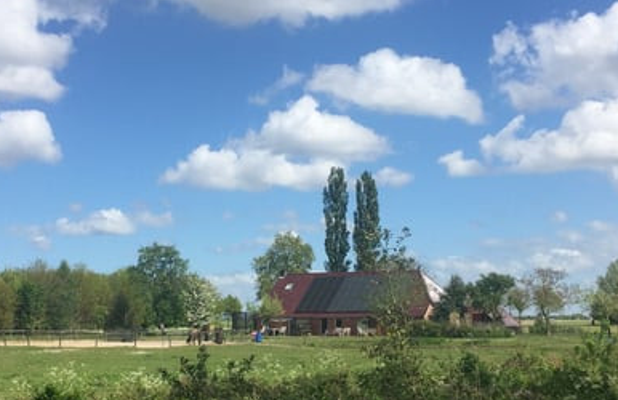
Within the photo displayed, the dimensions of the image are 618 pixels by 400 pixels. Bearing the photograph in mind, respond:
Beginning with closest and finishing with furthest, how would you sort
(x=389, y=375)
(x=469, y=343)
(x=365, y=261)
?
(x=389, y=375)
(x=365, y=261)
(x=469, y=343)

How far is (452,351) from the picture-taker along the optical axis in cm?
1270

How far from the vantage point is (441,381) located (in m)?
8.70

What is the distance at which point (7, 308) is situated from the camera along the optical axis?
7847 cm

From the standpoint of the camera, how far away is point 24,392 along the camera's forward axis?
12087mm

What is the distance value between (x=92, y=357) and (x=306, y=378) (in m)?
22.1

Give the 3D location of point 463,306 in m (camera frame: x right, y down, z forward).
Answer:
(10.94, 7.58, 55.36)

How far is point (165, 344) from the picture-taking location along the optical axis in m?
50.3

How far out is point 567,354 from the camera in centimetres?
1515

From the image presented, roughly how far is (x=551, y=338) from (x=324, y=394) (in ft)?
117

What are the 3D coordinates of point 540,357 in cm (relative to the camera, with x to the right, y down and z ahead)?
(384, 262, 1291)

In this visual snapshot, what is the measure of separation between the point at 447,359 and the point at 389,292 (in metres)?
2.52

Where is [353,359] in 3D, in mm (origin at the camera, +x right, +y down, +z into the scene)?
(1123, 4070, 19745)

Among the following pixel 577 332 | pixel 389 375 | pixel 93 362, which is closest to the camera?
pixel 389 375

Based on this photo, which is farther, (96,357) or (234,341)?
(234,341)

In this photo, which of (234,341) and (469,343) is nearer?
(469,343)

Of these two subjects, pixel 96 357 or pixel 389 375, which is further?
pixel 96 357

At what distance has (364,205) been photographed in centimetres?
7752

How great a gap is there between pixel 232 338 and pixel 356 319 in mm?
12021

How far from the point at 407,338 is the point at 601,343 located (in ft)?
19.6

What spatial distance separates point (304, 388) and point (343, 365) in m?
5.53

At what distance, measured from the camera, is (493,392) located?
8.76 m

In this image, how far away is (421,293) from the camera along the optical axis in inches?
378
